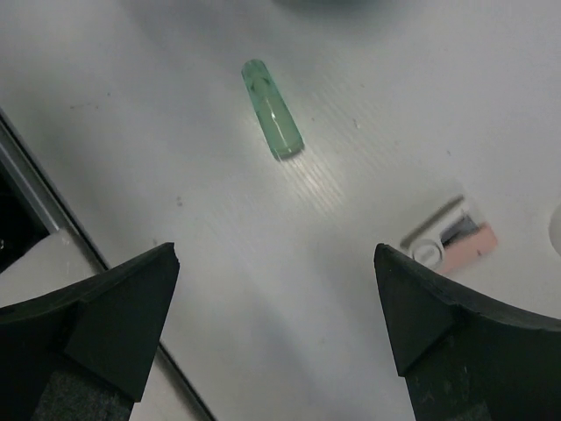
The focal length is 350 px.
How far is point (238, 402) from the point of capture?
0.908ft

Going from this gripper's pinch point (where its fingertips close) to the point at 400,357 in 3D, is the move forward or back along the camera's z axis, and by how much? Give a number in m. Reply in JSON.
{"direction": "back", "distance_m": 0.034}

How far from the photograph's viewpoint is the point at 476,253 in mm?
244

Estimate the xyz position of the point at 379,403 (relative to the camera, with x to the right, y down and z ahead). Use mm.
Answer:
(71, 152, 265)

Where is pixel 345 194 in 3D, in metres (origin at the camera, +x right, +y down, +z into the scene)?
(0.046, -0.011, 0.277)

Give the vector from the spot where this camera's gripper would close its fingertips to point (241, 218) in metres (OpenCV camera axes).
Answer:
(-0.033, -0.010, 0.136)

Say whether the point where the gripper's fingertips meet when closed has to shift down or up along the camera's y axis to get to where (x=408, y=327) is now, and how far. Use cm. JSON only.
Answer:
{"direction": "down", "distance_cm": 1.8}

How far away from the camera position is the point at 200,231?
288 millimetres

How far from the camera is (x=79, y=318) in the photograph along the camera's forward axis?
0.262 ft

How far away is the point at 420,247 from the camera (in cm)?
24.3

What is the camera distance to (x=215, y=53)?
0.296m

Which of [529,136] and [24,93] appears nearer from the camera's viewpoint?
[529,136]

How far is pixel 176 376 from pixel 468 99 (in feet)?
1.073

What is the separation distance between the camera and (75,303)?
0.268ft

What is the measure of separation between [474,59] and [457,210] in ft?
0.418

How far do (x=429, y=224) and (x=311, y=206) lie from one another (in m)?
0.090

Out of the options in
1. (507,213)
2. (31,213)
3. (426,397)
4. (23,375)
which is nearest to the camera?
(23,375)

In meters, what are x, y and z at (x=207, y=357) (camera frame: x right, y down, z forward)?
(-0.067, 0.123, 0.282)

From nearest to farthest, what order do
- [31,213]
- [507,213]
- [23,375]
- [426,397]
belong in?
[23,375], [426,397], [507,213], [31,213]

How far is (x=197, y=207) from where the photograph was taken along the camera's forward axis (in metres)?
0.289

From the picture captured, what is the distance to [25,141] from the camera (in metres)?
0.311

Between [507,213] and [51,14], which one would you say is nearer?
[507,213]

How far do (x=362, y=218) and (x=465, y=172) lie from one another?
88 millimetres

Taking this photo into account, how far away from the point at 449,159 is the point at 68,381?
0.273m

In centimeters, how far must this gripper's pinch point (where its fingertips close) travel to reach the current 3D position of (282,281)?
13.5

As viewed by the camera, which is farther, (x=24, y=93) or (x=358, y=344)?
(x=24, y=93)

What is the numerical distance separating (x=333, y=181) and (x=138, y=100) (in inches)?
7.26
